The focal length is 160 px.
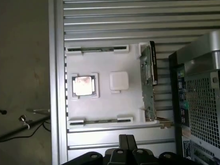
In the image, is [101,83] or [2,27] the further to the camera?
[2,27]

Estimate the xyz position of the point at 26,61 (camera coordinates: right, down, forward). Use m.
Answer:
(-0.668, -0.167, 1.257)

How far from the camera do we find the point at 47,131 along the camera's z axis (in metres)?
1.199

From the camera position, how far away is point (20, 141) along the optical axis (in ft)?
3.946

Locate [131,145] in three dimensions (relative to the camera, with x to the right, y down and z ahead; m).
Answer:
(0.017, 0.051, 0.126)

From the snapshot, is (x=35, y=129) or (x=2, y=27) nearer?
(x=35, y=129)

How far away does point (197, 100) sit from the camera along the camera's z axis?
0.946 ft

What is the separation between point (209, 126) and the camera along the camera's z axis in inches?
10.08

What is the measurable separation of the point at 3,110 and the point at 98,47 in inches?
47.61

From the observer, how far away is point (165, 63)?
381mm

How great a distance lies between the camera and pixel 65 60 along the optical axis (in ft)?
1.251

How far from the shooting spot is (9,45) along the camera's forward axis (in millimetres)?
1272

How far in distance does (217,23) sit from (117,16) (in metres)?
0.257

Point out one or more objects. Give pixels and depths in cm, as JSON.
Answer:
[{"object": "white tray", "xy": [107, 104], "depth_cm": 36.7}]

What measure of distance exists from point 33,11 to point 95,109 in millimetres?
1273

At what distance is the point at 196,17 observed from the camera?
1.265 ft

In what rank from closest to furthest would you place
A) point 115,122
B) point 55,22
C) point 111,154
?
point 111,154
point 115,122
point 55,22

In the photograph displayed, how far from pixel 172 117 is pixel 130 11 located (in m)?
0.283
